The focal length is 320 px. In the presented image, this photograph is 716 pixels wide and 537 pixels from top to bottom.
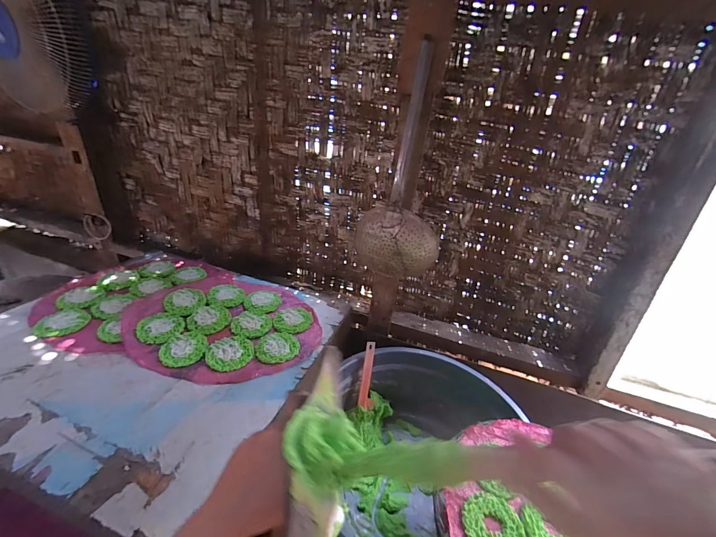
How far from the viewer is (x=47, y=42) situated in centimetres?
76.5

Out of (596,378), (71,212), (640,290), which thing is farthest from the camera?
(71,212)

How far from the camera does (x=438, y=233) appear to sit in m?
0.83

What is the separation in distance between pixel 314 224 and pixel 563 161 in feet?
2.03

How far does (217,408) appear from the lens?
0.48 meters

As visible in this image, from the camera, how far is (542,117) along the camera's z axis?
2.183ft

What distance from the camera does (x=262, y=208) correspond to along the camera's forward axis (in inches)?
37.41

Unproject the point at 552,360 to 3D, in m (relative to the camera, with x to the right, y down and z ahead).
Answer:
(0.475, 0.225, 0.787)

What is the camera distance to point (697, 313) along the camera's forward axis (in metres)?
1.11

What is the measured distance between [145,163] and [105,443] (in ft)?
2.92

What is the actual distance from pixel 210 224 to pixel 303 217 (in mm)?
342

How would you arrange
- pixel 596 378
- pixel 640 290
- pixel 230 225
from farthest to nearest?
pixel 230 225, pixel 596 378, pixel 640 290

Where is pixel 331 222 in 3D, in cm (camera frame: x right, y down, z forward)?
(-7.5, -12.9, 90.1)

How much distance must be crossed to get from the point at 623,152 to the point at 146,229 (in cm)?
140.1

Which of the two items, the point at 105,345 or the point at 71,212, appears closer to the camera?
the point at 105,345

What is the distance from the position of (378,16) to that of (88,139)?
884mm

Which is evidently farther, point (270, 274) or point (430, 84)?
point (270, 274)

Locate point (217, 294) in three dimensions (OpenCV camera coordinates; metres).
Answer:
(-0.314, 0.059, 0.719)

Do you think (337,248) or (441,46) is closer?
(441,46)

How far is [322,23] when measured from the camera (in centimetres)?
70.3

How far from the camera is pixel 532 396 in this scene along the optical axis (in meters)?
0.79

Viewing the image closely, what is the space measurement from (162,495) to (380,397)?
473 mm

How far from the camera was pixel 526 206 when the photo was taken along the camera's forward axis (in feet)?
2.42
